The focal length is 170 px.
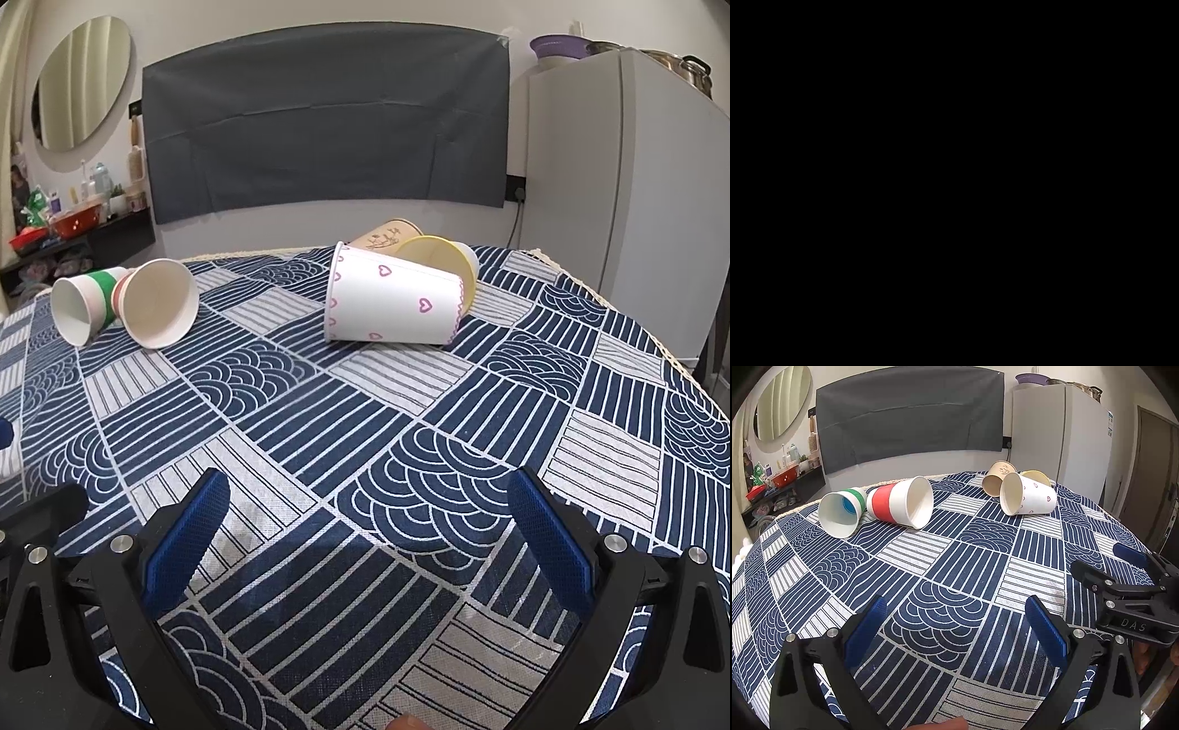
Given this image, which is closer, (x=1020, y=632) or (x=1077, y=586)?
(x=1020, y=632)

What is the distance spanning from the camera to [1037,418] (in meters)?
0.663

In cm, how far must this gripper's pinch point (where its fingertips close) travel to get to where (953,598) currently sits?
2.9

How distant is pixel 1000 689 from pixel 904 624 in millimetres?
95

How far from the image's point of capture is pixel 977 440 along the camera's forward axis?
36.23 inches

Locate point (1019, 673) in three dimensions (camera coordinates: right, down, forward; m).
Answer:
(0.049, 0.095, 0.098)

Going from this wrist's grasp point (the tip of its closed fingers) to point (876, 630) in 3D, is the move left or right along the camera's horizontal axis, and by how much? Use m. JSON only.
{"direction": "left", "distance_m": 0.048}

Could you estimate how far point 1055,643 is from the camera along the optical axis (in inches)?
2.56

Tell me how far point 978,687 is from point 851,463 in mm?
1128

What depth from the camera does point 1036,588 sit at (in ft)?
0.537

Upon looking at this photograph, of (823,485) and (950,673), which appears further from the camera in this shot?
(823,485)

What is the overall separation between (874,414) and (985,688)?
3.671 feet

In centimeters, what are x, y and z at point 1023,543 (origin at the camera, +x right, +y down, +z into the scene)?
(9.4, -0.7, 22.3)

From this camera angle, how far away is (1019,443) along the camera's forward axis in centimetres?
89.5

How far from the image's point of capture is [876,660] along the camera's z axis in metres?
0.105

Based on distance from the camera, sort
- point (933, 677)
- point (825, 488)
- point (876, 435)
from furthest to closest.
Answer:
point (825, 488)
point (876, 435)
point (933, 677)

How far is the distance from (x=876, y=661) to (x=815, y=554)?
0.197 meters

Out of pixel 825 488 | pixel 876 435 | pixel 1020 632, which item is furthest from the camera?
pixel 825 488

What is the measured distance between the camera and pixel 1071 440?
20.69 inches

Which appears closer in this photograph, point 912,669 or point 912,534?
point 912,669

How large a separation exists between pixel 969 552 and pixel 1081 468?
2.767 feet

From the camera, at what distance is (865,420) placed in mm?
666

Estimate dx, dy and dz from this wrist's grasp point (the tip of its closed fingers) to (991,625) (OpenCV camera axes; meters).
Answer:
(0.032, 0.030, 0.004)

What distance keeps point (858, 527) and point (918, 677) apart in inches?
9.43

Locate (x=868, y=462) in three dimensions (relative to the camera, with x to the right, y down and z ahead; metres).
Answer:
(-0.509, -0.508, 0.834)

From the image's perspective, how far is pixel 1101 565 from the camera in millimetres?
184

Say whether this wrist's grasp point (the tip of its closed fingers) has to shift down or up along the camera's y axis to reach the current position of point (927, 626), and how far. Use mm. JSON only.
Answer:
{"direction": "down", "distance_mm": 31}
